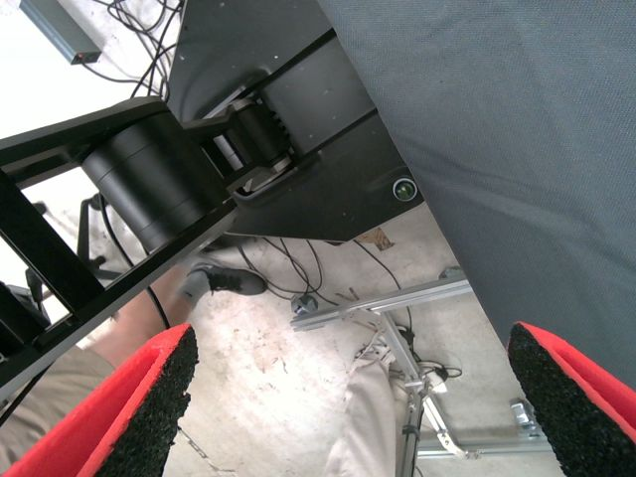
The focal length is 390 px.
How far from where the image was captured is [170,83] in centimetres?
85.3

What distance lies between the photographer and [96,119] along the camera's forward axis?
0.369 meters

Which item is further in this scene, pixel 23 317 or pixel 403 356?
pixel 403 356

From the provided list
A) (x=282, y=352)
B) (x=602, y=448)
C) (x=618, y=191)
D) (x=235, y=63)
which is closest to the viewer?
(x=602, y=448)

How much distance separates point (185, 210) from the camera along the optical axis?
43.0cm

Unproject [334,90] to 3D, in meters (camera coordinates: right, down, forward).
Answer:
(0.029, -0.335, 0.827)

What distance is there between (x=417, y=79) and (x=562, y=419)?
15.2 centimetres

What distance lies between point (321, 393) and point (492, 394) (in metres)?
0.734

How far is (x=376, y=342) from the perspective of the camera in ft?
4.650

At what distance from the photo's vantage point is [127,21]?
1154 millimetres

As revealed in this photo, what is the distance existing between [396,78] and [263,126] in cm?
67.1

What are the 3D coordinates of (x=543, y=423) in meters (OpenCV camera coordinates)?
(0.049, 0.040, 0.084)

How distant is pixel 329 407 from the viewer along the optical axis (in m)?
1.790

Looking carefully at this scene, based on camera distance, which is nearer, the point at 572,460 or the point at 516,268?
the point at 572,460

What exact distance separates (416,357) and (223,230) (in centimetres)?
117.4

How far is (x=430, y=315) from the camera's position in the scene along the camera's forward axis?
1.339 meters

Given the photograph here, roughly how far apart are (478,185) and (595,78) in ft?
0.209

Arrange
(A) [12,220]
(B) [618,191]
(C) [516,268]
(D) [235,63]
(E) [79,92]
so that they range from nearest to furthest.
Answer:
(B) [618,191]
(C) [516,268]
(A) [12,220]
(D) [235,63]
(E) [79,92]

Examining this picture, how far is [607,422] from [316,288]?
1.394 meters

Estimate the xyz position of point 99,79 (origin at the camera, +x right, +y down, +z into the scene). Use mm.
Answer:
(-736, -551, 1259)

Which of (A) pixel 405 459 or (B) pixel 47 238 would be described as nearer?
(B) pixel 47 238

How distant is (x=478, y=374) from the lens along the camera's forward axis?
1.393 m

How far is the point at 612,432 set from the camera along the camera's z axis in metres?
0.064
